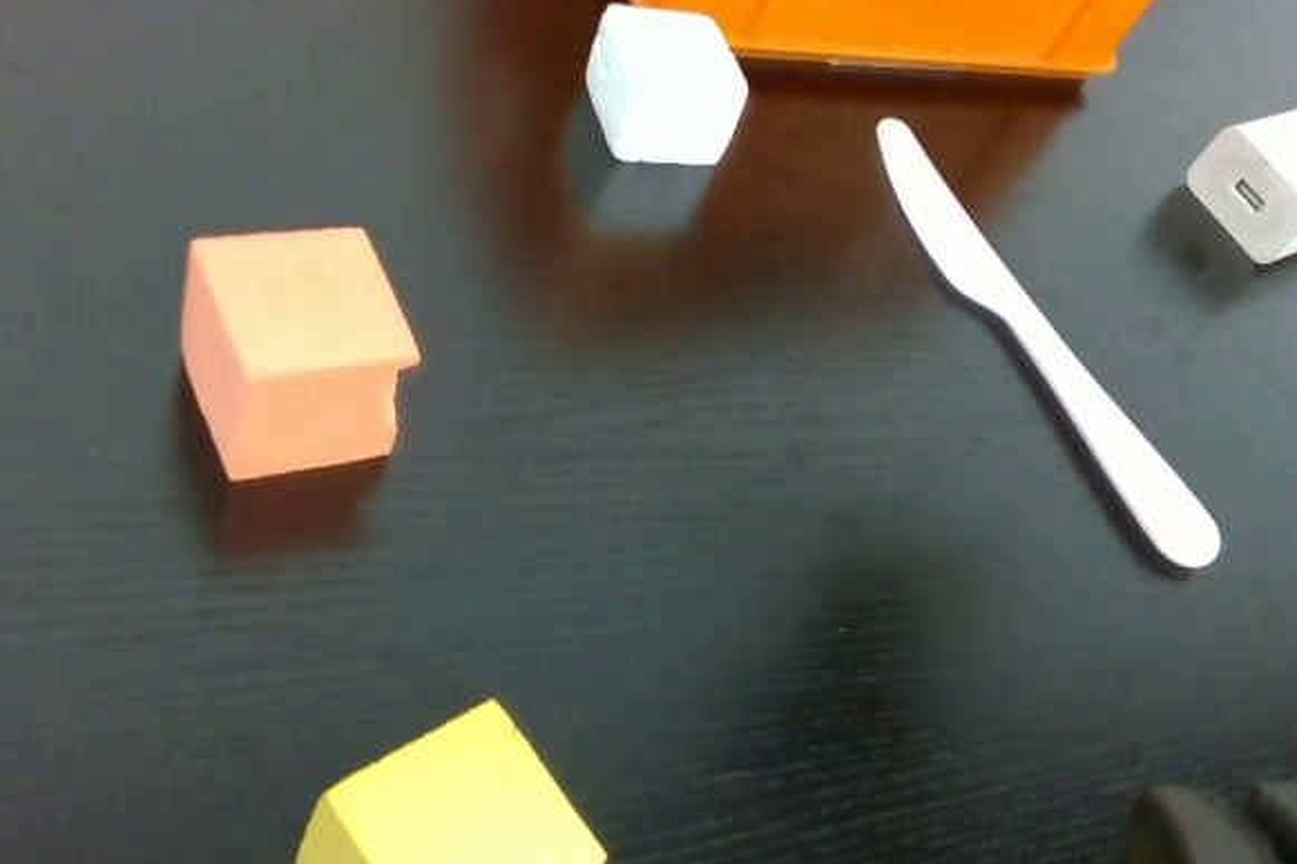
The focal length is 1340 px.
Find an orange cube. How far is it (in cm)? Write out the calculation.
Pixel: (300, 342)
Edge pixels: (280, 232), (319, 465)
Size in pixels = √((319 − 280)² + (465 − 232)²) = 236 px
True size ≈ 5.1 cm
Distance from the camera = focal length × true size / size in pixels = 1340 × 5.1 / 236 = 29.0 cm
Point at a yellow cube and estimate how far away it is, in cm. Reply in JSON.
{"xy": [449, 849], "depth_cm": 23.1}
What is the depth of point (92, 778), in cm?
25.2
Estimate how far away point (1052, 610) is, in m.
0.366
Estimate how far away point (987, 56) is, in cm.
49.4
